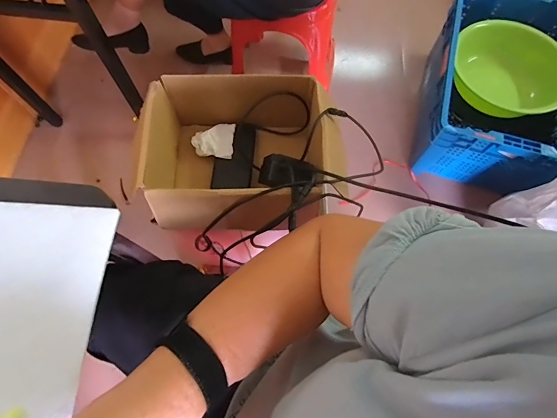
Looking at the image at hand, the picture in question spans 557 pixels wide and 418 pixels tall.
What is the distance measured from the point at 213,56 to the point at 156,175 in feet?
2.816

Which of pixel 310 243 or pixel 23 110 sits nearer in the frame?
pixel 310 243

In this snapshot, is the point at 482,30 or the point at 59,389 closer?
the point at 59,389

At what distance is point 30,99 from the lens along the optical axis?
3.387 feet

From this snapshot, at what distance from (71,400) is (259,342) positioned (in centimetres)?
15.1

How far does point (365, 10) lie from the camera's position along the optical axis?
1840 millimetres

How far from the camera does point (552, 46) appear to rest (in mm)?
986

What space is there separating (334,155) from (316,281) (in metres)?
0.294

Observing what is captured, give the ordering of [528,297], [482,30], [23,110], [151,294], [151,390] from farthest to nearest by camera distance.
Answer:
[23,110], [482,30], [151,294], [151,390], [528,297]

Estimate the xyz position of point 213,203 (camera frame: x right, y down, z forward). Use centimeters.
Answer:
(-9.6, -1.0, 51.7)

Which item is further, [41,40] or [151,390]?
[41,40]

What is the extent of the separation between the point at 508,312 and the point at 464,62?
111.8cm

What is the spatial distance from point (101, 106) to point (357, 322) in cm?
120.3

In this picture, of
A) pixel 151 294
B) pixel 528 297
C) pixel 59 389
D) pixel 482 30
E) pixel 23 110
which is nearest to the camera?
pixel 528 297

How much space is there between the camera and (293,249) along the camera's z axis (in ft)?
1.051

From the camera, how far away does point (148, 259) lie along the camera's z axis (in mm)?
629

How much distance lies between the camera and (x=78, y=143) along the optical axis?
1129 mm

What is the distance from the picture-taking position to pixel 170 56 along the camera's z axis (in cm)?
122.6

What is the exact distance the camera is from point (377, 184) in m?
1.144

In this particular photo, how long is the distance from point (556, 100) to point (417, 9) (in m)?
1.092

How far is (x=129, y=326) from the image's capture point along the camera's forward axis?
0.488 m

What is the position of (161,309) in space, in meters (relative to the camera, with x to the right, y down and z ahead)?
(-0.155, 0.130, 0.484)

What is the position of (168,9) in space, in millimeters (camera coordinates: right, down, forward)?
(-360, -653, 1088)
